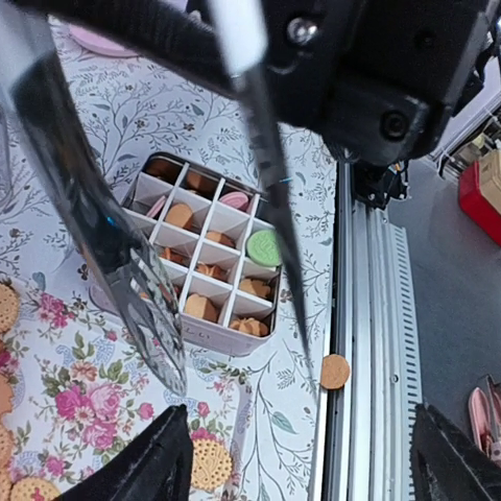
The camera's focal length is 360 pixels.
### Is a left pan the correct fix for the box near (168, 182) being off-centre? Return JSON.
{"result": "yes"}

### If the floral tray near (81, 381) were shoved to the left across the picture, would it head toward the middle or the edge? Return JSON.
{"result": "the edge"}

